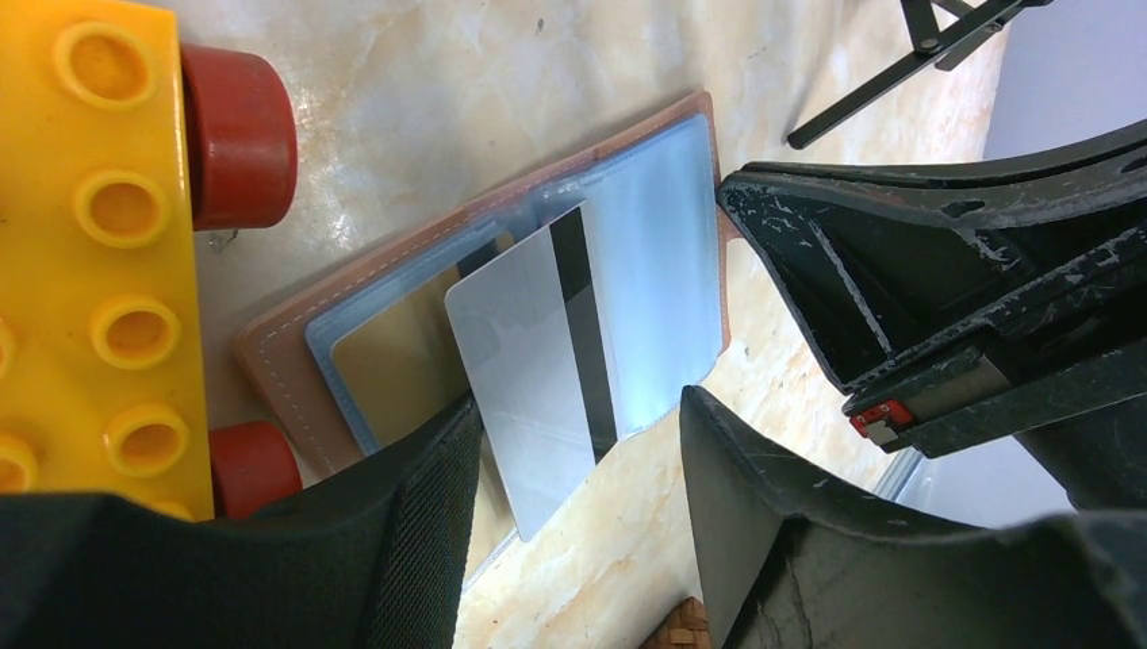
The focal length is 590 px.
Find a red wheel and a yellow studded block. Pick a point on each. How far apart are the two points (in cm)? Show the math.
Red wheel: pixel (237, 102), depth: about 8.0 cm
Yellow studded block: pixel (102, 364), depth: about 7.5 cm
Offset in the image plane: about 3.9 cm
Depth offset = 8.0 - 7.5 = 0.5 cm
Distance = sqrt(offset in the image plane^2 + depth offset^2) = sqrt(3.9^2 + 0.5^2) = 3.9 cm
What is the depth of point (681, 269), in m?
0.20
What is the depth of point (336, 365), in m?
0.13
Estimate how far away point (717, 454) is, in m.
0.10
